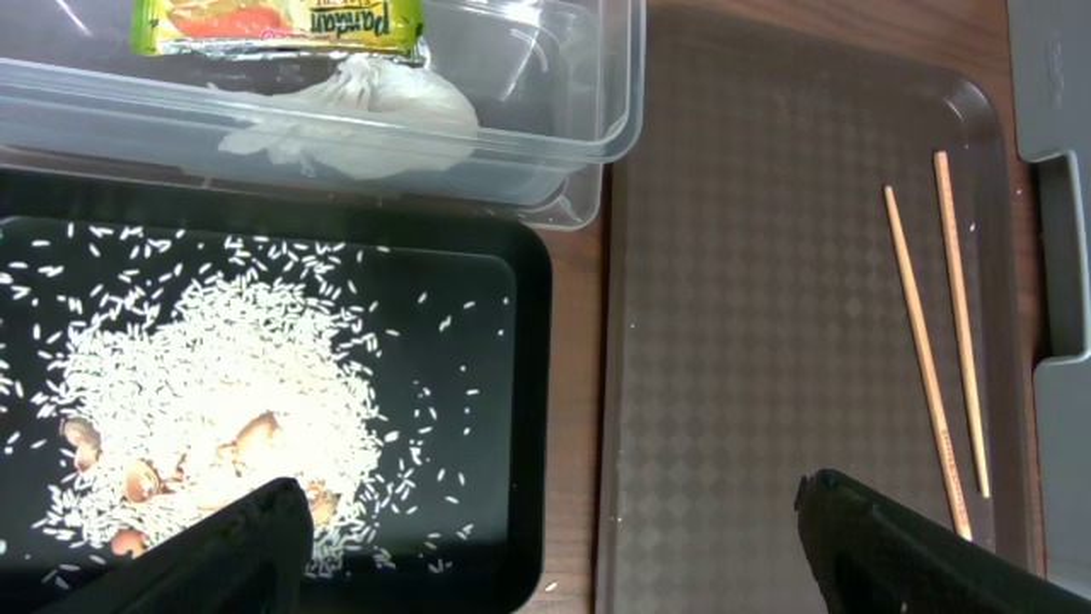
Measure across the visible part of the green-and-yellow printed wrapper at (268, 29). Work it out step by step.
True span ≈ 13.4 cm
Edges: (133, 29), (421, 29)
Apparent span = 421 - 133 = 288 px
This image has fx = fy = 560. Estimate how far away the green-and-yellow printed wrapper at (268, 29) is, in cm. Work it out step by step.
Depth = focal length · true span / apparent span = 560 · 13.4 / 288 = 26.1 cm
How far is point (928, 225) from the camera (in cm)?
38.7
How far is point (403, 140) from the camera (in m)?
0.22
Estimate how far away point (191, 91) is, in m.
0.19
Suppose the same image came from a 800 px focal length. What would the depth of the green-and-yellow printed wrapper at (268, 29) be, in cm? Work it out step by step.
Depth = focal length · true span / apparent span = 800 · 13.4 / 288 = 37.2 cm
